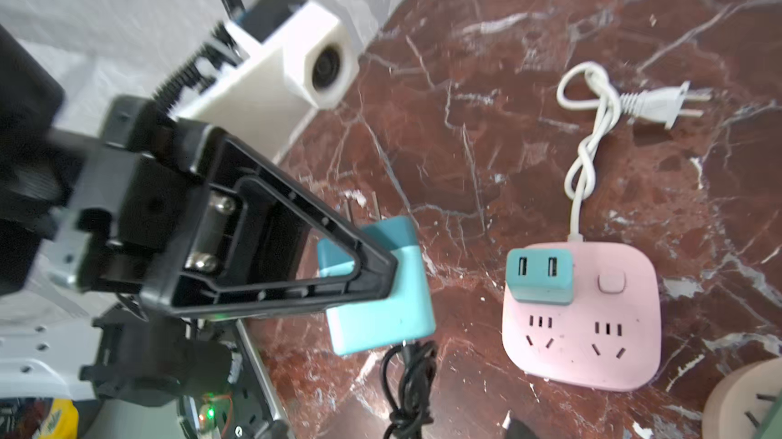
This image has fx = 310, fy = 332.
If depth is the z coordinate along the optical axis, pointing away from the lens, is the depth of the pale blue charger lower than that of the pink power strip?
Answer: yes
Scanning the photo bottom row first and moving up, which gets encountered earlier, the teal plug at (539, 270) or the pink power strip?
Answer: the pink power strip
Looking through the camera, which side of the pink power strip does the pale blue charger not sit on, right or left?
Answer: right
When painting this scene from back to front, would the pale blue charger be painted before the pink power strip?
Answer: no
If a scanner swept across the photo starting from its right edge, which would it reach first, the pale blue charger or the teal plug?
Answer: the teal plug
